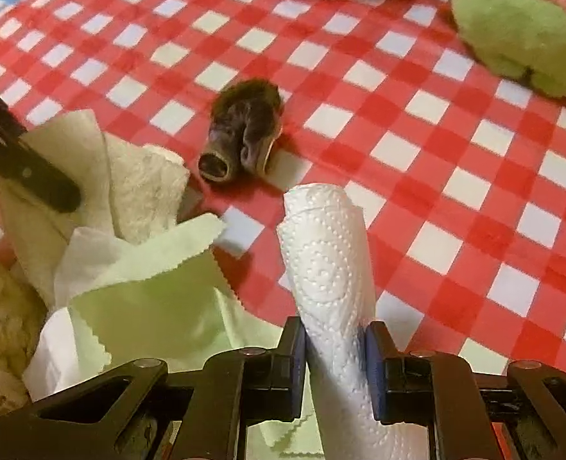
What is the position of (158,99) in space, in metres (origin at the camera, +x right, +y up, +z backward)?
(-0.099, 0.101, -0.360)

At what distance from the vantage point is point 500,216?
0.928ft

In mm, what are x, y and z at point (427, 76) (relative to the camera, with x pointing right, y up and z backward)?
(112, 121, -353)

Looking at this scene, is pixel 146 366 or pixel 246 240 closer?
pixel 146 366

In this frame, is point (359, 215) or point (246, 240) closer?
point (359, 215)

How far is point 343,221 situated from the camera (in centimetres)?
14.1

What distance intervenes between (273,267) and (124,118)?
0.176 metres

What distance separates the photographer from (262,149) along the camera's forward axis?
284 millimetres

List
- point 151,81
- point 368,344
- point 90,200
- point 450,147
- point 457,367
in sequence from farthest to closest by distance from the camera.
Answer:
point 151,81, point 450,147, point 90,200, point 368,344, point 457,367

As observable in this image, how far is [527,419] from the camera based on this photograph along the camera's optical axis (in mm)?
66

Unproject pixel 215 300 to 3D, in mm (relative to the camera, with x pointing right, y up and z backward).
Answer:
(-34, -35, -235)

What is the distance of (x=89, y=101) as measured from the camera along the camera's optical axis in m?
0.363

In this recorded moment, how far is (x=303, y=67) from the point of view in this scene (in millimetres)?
366

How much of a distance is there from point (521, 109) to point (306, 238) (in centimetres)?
27.6

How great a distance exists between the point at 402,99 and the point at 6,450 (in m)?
0.338

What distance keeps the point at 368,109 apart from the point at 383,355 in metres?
0.264

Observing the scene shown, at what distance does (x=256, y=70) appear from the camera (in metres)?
0.370

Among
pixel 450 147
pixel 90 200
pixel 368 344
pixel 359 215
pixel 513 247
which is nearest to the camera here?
pixel 368 344

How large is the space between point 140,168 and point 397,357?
0.647ft

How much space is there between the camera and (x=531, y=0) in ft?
0.906

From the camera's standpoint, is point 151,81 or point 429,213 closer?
point 429,213

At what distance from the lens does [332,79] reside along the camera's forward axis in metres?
0.356

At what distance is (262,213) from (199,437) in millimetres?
234
